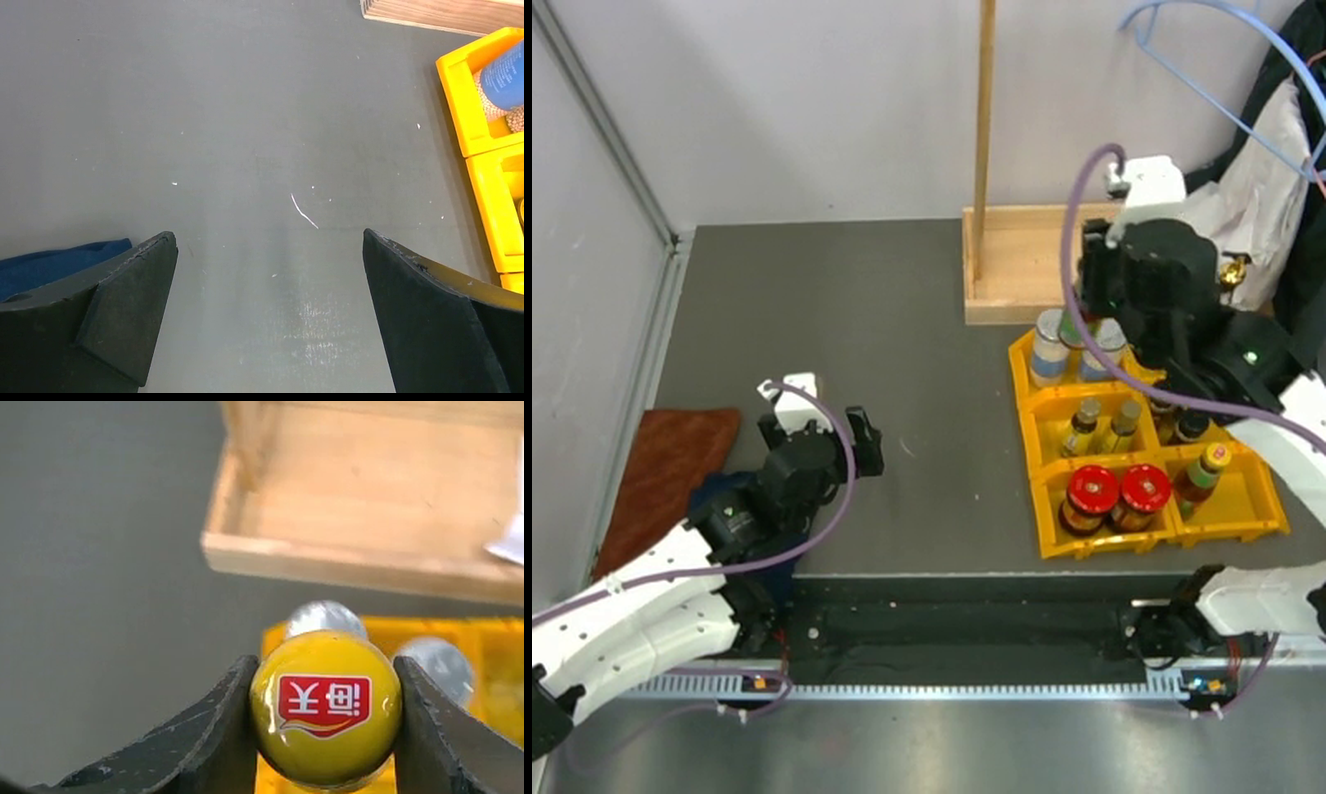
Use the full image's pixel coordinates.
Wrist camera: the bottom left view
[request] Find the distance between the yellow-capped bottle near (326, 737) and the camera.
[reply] around 11.3 cm
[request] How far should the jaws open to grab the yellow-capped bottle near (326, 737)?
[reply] around 3.1 cm
